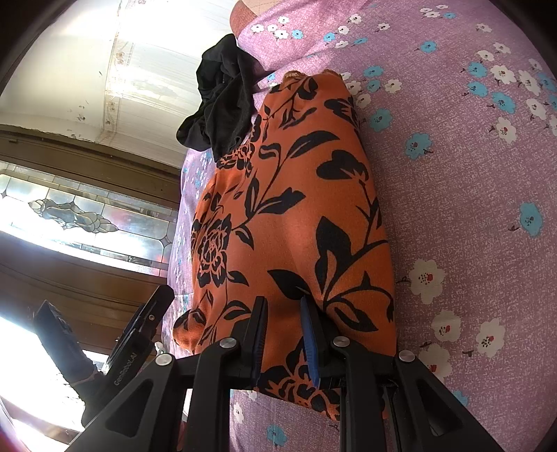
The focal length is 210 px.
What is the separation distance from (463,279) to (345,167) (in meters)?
0.093

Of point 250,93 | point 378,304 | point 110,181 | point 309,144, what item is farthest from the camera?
point 110,181

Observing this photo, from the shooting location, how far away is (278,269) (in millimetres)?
124

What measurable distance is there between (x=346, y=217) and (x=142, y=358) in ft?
0.553

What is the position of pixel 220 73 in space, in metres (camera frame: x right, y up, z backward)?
(-0.163, 0.462, -0.424)

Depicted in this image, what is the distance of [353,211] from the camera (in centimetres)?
10.1

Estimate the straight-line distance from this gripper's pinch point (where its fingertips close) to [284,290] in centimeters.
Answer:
1.2

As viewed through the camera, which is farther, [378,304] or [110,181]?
[110,181]

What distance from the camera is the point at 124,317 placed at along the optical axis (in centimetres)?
73.5

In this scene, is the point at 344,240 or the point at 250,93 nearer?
the point at 344,240

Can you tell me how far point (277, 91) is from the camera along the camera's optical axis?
0.561ft

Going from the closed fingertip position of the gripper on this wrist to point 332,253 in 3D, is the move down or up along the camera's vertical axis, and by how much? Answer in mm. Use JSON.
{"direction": "up", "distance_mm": 32}

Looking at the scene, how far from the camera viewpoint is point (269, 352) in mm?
117

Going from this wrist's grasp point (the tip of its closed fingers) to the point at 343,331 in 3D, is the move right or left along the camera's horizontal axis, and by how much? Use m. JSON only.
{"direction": "right", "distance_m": 0.027}

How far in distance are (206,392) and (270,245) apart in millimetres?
90

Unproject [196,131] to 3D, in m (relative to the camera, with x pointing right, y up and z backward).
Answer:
(-0.188, 0.250, -0.402)

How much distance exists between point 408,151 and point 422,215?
0.050 metres

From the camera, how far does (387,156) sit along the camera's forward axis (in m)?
0.138

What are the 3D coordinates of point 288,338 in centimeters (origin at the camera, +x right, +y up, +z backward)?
(0.4, -5.5, -11.7)

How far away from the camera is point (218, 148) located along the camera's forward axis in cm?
39.8

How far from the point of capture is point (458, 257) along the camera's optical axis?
9.1cm

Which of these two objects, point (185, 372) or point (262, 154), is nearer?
point (185, 372)

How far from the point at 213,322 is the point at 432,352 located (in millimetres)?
158

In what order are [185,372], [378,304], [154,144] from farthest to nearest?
[154,144]
[378,304]
[185,372]

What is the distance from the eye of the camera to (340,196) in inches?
4.07

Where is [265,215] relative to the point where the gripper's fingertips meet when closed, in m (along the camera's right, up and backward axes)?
(-0.011, 0.055, -0.001)

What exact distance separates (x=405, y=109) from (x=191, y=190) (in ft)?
1.826
